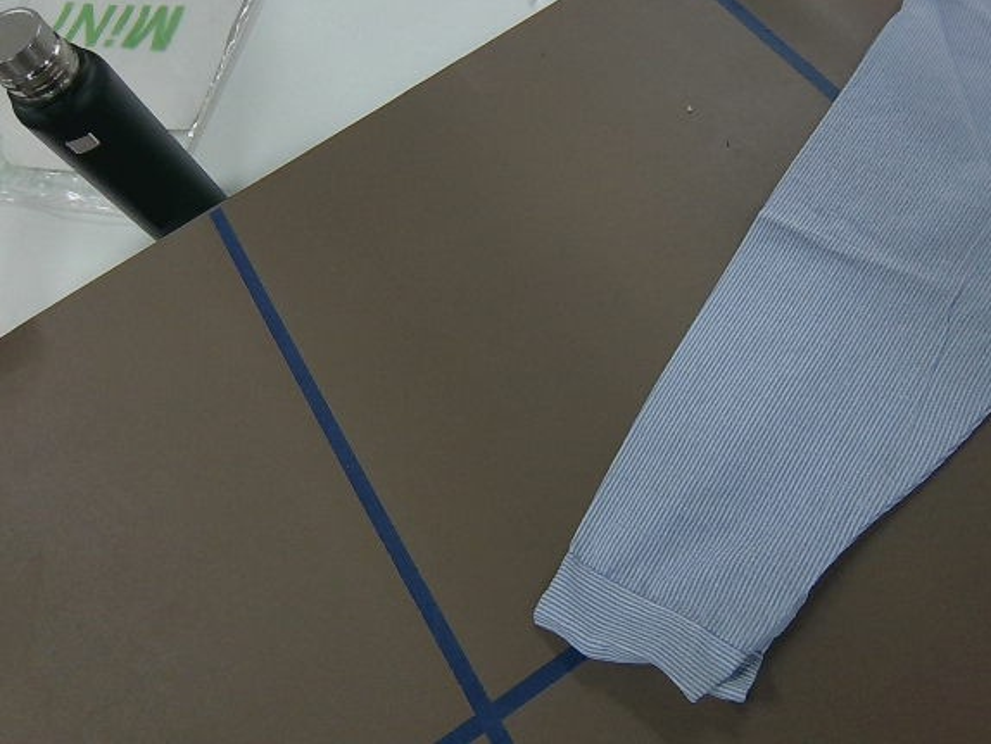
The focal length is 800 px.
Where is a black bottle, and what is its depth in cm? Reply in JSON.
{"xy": [66, 95], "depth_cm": 53.0}
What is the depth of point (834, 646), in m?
0.410
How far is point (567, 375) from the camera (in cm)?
49.2
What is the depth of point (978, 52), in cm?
54.4
